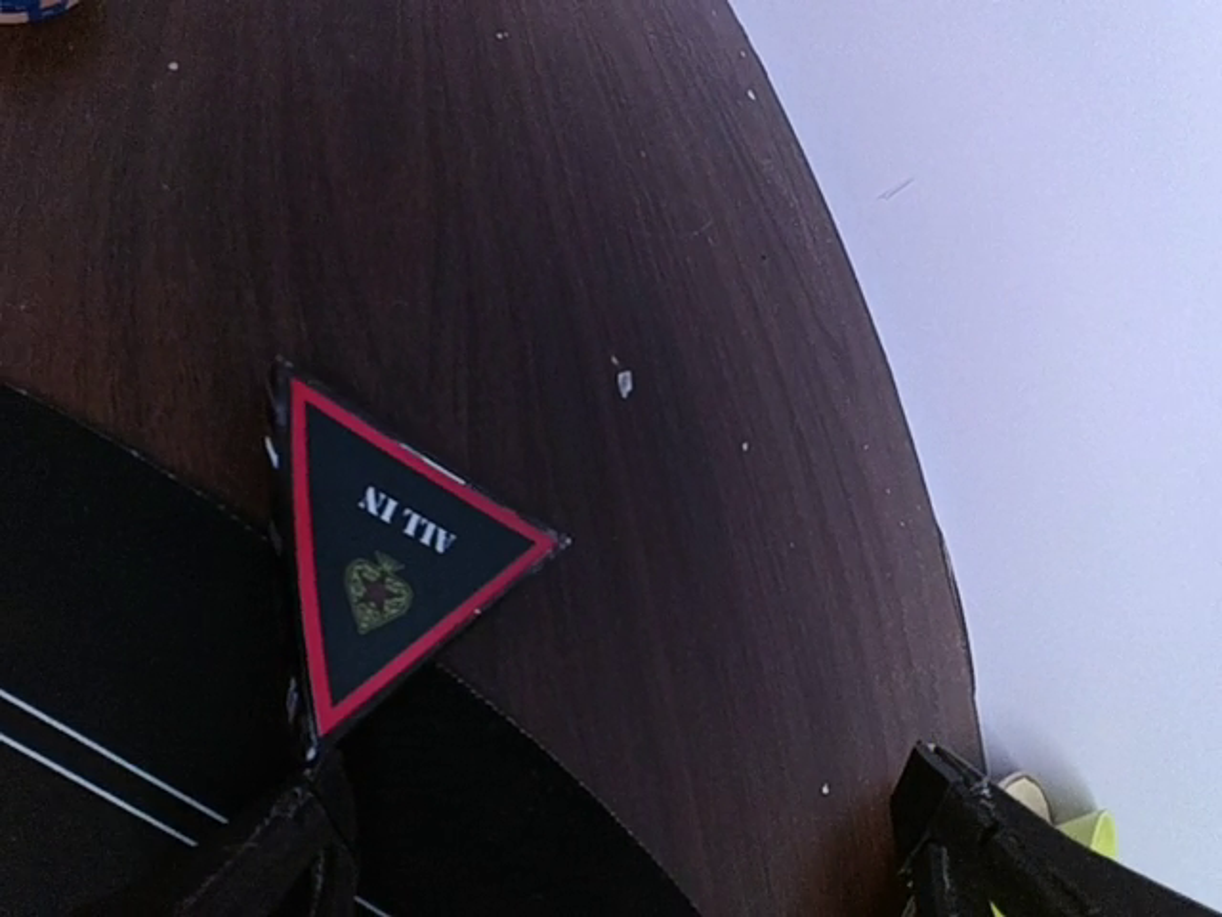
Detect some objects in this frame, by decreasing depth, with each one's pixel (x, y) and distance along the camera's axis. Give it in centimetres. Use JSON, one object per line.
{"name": "black triangular all-in button", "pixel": [392, 554], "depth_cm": 10.6}
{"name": "black mat", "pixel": [146, 648], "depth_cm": 8.1}

